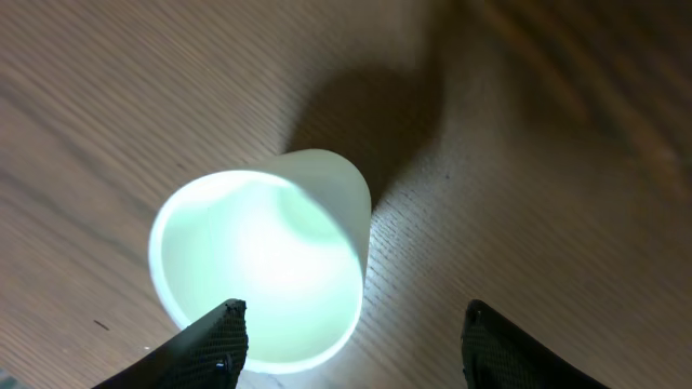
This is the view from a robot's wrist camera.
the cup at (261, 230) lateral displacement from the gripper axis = Left by 44 mm.
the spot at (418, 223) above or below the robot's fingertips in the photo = Above.
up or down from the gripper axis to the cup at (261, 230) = Down.
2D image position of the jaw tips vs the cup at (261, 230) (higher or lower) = Lower.
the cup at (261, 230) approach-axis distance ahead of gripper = 84 mm.
